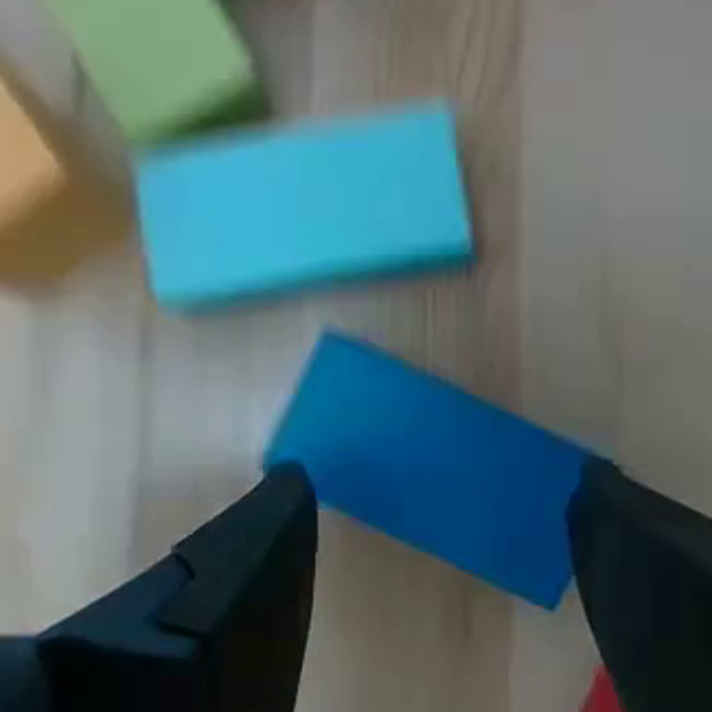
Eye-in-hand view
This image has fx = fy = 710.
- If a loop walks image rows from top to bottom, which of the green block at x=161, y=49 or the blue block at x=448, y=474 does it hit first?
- the green block
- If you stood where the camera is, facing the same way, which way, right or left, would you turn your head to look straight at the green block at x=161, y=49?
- left
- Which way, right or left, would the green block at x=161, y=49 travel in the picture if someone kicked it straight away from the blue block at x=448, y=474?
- left
